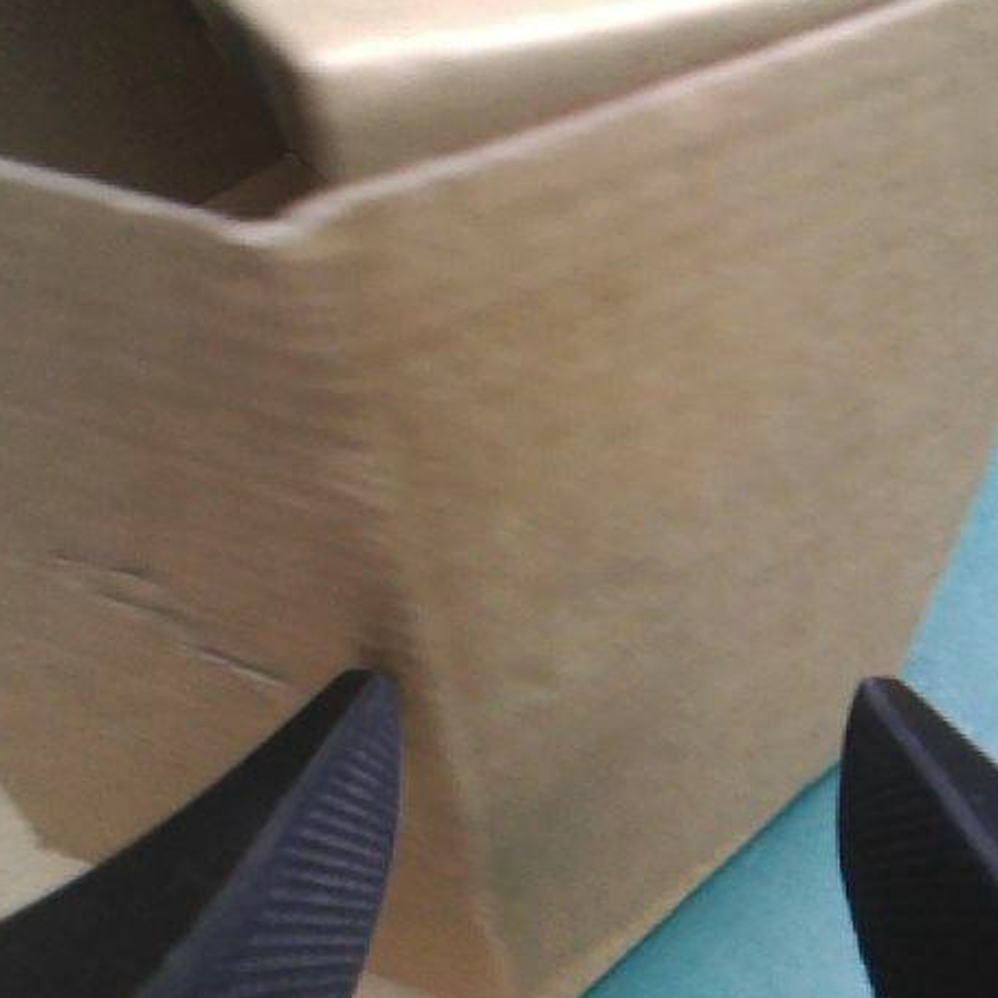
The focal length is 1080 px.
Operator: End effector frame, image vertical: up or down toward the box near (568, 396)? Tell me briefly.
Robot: Up, in its own frame.
